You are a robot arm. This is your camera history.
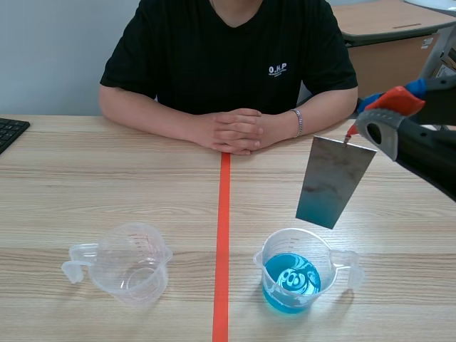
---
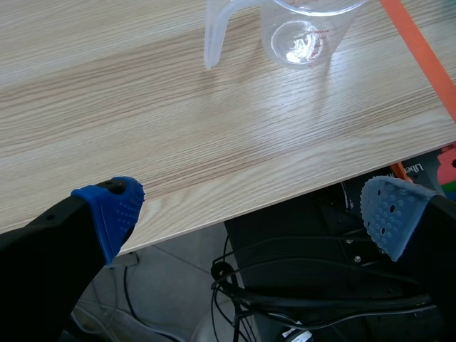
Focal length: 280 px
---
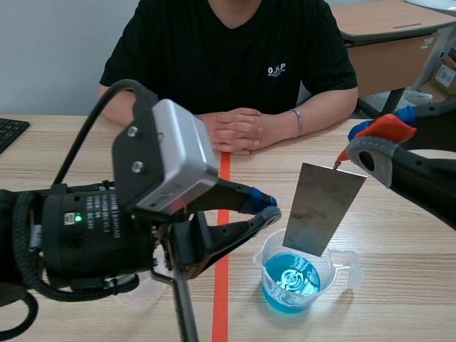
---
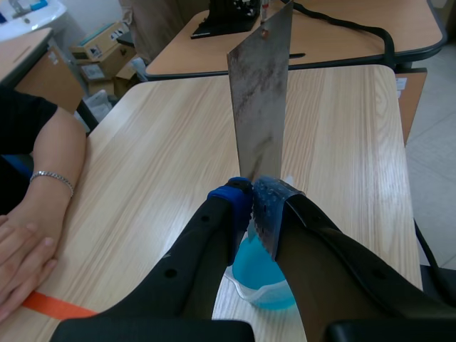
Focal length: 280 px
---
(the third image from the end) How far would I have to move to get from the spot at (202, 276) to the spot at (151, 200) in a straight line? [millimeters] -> around 733 mm
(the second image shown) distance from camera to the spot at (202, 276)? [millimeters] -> around 915 mm
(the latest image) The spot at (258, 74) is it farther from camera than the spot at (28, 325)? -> no
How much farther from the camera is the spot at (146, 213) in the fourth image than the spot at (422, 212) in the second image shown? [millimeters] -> 328 mm
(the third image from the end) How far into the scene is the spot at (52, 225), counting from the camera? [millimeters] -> around 71 mm
